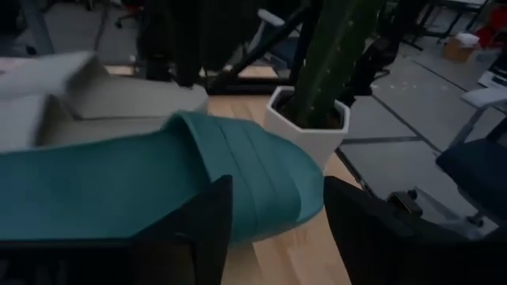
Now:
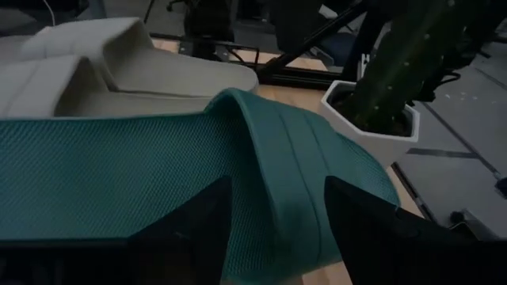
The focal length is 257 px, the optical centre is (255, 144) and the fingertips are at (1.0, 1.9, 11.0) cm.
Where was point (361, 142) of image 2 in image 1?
[302, 138]
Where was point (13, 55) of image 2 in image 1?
out of view
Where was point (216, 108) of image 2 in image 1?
[169, 128]
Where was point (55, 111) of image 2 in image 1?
[35, 141]
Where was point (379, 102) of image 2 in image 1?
[313, 103]
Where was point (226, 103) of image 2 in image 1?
[177, 123]
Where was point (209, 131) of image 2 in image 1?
[165, 145]
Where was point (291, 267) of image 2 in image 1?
[237, 237]
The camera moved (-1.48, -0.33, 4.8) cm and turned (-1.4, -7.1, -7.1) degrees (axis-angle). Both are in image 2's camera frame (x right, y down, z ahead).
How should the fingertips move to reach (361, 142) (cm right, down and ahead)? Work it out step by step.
Match in image 1: (302, 138)
Lens distortion: small
Corrected for the turn = (302, 138) rotated by (1.4, 7.1, 7.1) degrees = (337, 139)
Parallax in x = 337 − 361 = -24 px
Pixels from centre = 337 − 255 = 82 px
Depth = (focal length × move right − pixels from centre × move ahead) / parallax = (257 × (-1.48) − 82 × 4.8) / (-24) = (-380.36 − 393.6) / (-24) = -773.96 / (-24) = 32.2 cm
Right of the camera = (x − centre x) × depth / focal length = (361 − 255) × 32.2 / 257 = 13.3 cm
Down from the camera = (y − centre y) × depth / focal length = (142 − 144) × 32.2 / 257 = -0.3 cm
From the fingertips = (right, down, depth) − fingertips = (13.3, -0.3, 32.2) − (1.0, 1.9, 11.0) = (12.3, -2.2, 21.2) cm
If I closed now, would that point be between the fingertips? no
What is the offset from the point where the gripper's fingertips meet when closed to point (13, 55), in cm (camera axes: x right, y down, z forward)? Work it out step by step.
Match in image 1: out of view, so can't triangulate
Depth by eye ≈ 20.5 cm
Right of the camera ≈ -19.5 cm
Down from the camera ≈ -7.2 cm
From the fingertips = (right, down, depth) − fingertips = (-19.5, -7.2, 20.5) − (1.0, 1.9, 11.0) = (-20.5, -9.1, 9.5) cm
If I closed now, would that point be between the fingertips? no
